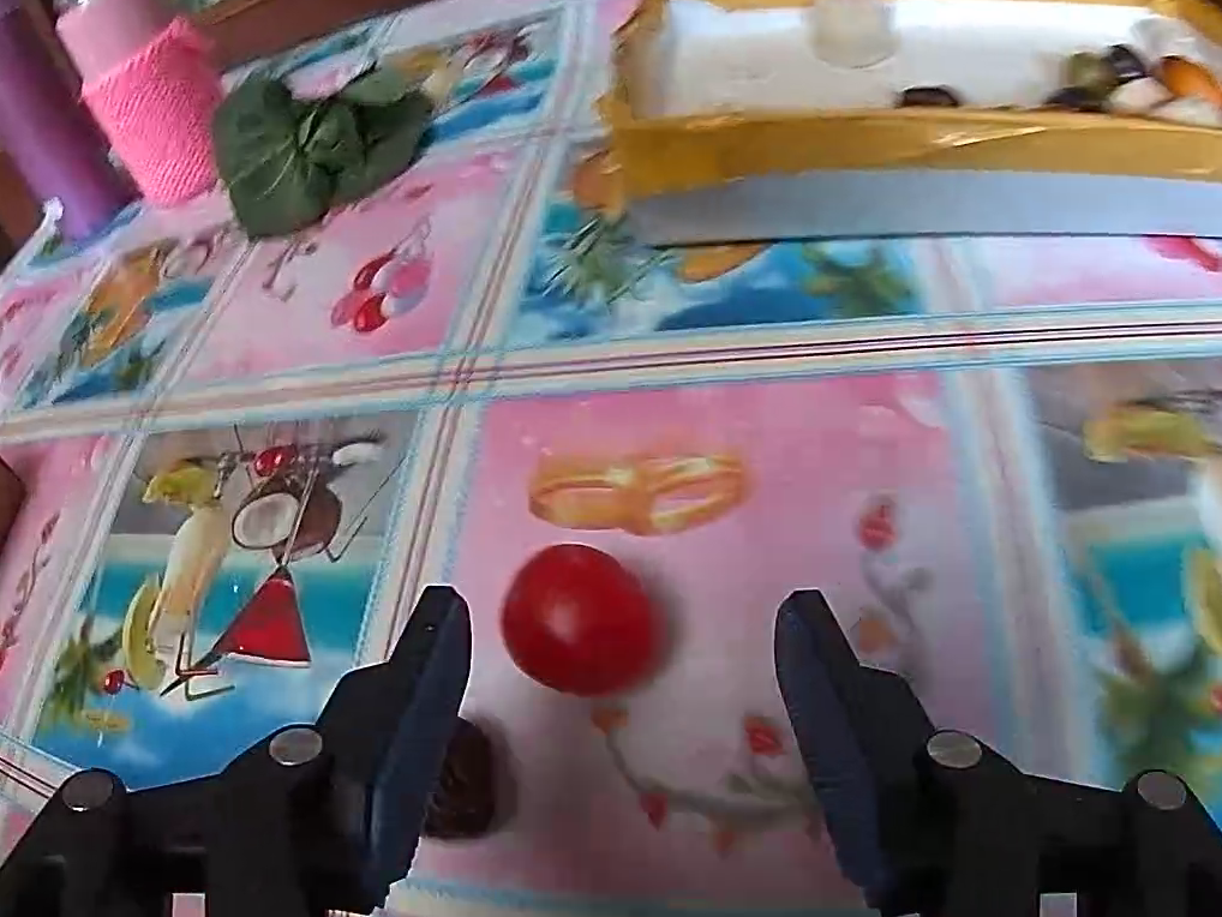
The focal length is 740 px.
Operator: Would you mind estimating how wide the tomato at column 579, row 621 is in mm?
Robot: 32 mm
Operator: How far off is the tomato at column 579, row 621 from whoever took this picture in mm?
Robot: 136 mm
